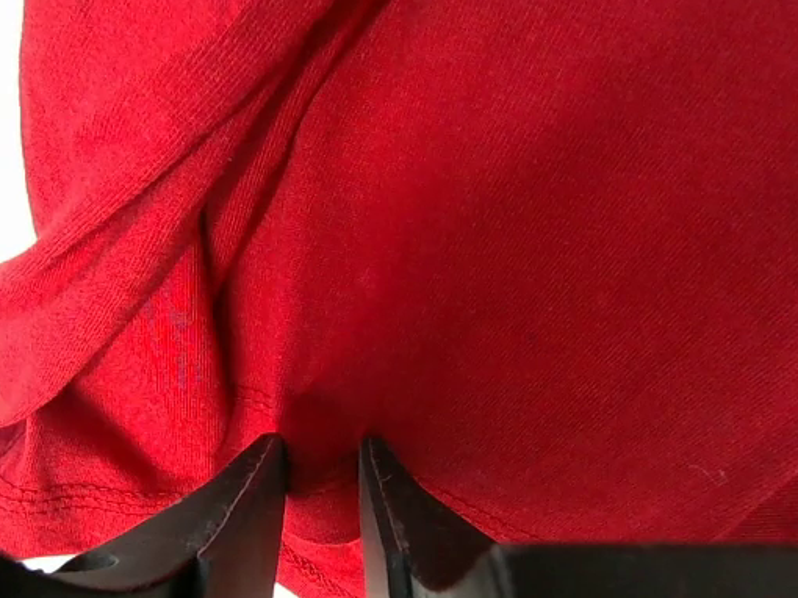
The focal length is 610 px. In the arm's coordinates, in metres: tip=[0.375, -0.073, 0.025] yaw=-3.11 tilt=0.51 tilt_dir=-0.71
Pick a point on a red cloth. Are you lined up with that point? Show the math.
Red cloth: at (526, 237)
Going straight down, the gripper lands at: (321, 448)
Error right in the picture ≈ 0.041 m
Error up in the picture ≈ 0.059 m
Picture right, in the arm's axes = (cos(yaw), sin(yaw)) = (cos(-3.11), sin(-3.11)) = (-1.000, -0.032)
Picture up, in the arm's axes = (-sin(yaw), cos(yaw)) = (0.032, -1.000)
Move = error right * picture right + error up * picture up = 0.041 * (-1.000, -0.032) + 0.059 * (0.032, -1.000) = (-0.039, -0.060) m
New position = tip + move = (0.375, -0.073) + (-0.039, -0.060) = (0.336, -0.133) m
Length of the move = sqrt((-0.039)^2 + (-0.060)^2) = 0.072 m
Lined up (within 0.02 m)? 0.072 >= 0.02, so no
